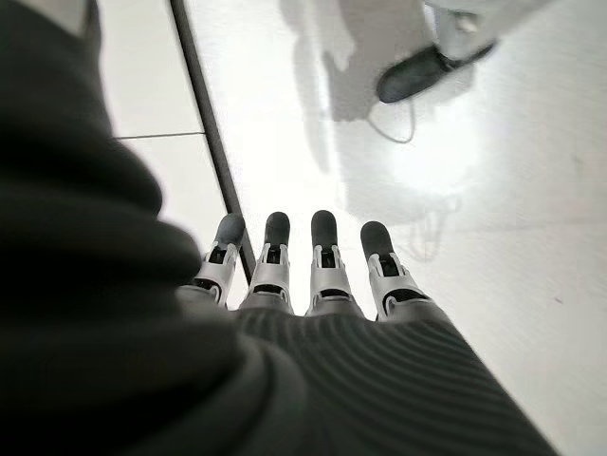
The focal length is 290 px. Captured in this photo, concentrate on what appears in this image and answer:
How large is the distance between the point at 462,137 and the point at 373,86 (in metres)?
0.185

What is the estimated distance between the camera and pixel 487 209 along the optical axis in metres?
0.575

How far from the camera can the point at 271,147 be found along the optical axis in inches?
24.99

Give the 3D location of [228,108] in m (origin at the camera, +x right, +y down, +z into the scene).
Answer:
(-0.118, -0.214, 0.638)

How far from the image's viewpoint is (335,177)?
0.605m

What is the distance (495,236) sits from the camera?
584 mm

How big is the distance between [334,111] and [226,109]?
228 millimetres

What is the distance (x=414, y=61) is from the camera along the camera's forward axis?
19.58 inches

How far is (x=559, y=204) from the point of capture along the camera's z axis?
54.2 centimetres

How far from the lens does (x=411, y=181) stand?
586 mm

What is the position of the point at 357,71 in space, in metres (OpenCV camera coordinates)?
(0.131, -0.249, 0.550)

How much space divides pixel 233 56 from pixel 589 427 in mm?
1060

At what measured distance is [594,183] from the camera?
51.9cm

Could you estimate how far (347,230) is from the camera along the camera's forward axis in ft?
2.073

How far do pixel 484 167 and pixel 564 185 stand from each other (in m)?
0.126

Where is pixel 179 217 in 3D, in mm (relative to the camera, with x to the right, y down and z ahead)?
(-177, 12, 510)

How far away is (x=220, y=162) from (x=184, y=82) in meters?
0.162

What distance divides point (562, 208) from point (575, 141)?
0.115m
